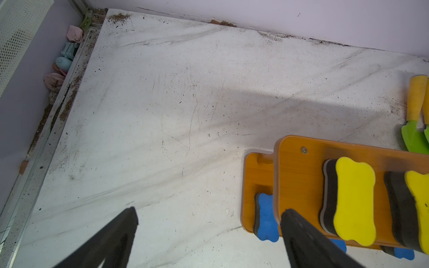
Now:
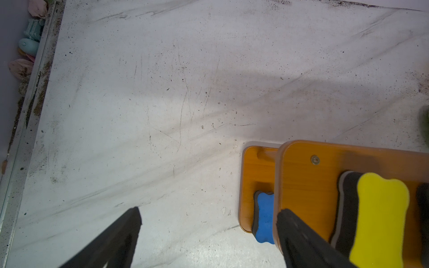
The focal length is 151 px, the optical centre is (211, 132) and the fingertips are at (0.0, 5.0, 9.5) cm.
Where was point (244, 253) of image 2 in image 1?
[246, 254]
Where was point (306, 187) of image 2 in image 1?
[298, 171]
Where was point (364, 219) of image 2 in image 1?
[342, 191]
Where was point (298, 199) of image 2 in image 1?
[293, 180]
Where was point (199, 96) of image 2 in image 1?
[207, 109]
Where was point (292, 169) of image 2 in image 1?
[286, 157]
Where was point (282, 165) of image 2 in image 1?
[278, 154]
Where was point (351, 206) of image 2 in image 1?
[332, 182]
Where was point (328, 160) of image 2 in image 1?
[314, 151]
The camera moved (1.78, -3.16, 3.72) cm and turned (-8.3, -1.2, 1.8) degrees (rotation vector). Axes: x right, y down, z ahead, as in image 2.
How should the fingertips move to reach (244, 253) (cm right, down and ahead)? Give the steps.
Match in image 1: (246, 254)
Lens distortion: small
Without the rotation = (246, 254) rotated by (8.3, 1.2, -1.8) degrees = (249, 221)
Disparity in y = 221 − 253 = -32 px
Pixels from centre = 221 − 132 = 89 px
Depth = (focal length × move down − pixels from centre × move ahead) / disparity = (151 × (-3.16) − 89 × 3.72) / (-32) = (-477.16 − 331.08) / (-32) = -808.24 / (-32) = 25.3 cm
Right of the camera ≈ 5.5 cm
Down from the camera ≈ 19.2 cm
Offset = (right, down, depth) − fingertips = (5.5, 19.2, 25.3) − (0.0, 5.0, 9.5) = (5.5, 14.2, 15.8) cm
Between the fingers? no
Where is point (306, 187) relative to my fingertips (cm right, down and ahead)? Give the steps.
Match in image 1: (298, 171)
Lens distortion: small
Without the rotation = (298, 171) rotated by (8.3, 1.2, -1.8) degrees = (301, 146)
Disparity in y = 146 − 187 = -41 px
Pixels from centre = 146 − 132 = 14 px
Depth = (focal length × move down − pixels from centre × move ahead) / disparity = (151 × (-3.16) − 14 × 3.72) / (-41) = (-477.16 − 52.08) / (-41) = -529.24 / (-41) = 12.9 cm
Right of the camera ≈ 8.2 cm
Down from the camera ≈ 4.5 cm
Offset = (right, down, depth) − fingertips = (8.2, 4.5, 12.9) − (0.0, 5.0, 9.5) = (8.2, -0.5, 3.4) cm
Between the fingers? no
